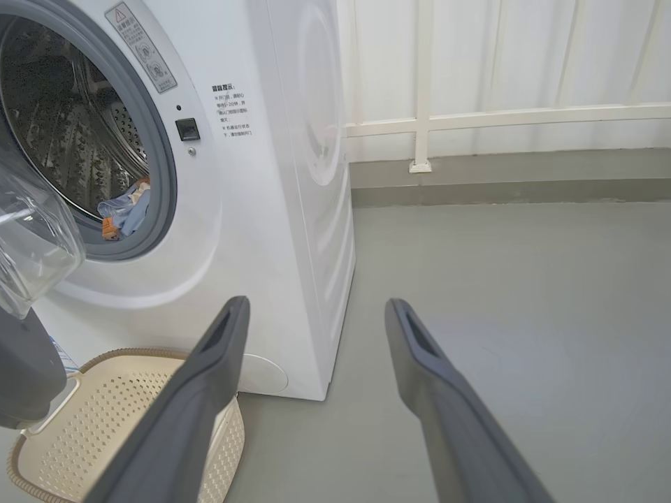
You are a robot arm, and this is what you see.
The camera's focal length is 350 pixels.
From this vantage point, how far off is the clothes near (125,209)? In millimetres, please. 472 mm
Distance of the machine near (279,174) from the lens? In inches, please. 12.7 in
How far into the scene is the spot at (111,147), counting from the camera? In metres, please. 0.554 m
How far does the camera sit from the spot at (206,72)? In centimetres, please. 27.6 cm
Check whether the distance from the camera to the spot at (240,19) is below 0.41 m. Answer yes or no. yes
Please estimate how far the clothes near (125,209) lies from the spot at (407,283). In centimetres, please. 56.5 cm
